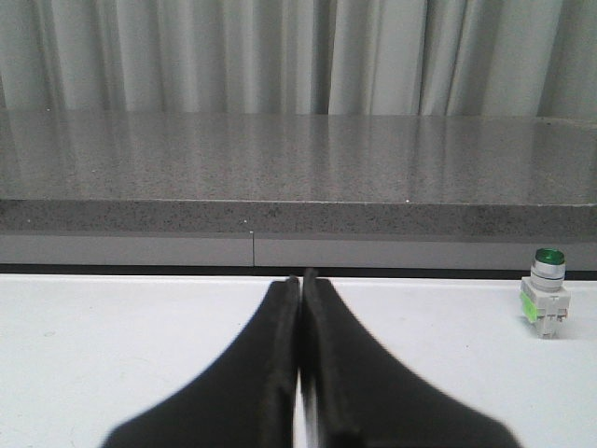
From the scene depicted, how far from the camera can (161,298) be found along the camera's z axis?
506mm

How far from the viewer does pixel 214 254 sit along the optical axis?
0.552 m

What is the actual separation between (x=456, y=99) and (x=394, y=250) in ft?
2.259

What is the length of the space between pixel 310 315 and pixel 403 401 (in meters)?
0.038

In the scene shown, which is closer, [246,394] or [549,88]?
[246,394]

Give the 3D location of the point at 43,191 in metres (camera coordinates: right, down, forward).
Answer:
(-0.305, -0.014, 0.549)

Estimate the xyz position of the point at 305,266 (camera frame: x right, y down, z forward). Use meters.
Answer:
(0.008, 0.077, 0.557)

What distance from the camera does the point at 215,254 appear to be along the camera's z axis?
1.810ft

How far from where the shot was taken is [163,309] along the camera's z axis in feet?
1.596

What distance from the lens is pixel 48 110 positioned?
1.144 meters

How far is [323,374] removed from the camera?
0.077 m

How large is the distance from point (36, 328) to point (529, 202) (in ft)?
1.761

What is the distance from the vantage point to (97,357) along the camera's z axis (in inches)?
16.31

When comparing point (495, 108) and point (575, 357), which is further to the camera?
point (495, 108)

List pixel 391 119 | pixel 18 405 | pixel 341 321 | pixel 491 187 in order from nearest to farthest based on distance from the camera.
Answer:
pixel 341 321 < pixel 18 405 < pixel 491 187 < pixel 391 119

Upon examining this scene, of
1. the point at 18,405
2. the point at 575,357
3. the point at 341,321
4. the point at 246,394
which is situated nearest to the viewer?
the point at 246,394

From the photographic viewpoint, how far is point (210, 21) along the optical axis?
42.49 inches

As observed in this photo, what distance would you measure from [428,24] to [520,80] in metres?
0.270

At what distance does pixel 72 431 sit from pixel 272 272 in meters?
0.275

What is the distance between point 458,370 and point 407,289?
0.136 m

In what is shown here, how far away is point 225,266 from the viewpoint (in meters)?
0.560

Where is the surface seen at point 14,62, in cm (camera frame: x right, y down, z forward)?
(-68.4, -33.9, 110.6)

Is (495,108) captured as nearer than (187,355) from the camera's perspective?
No
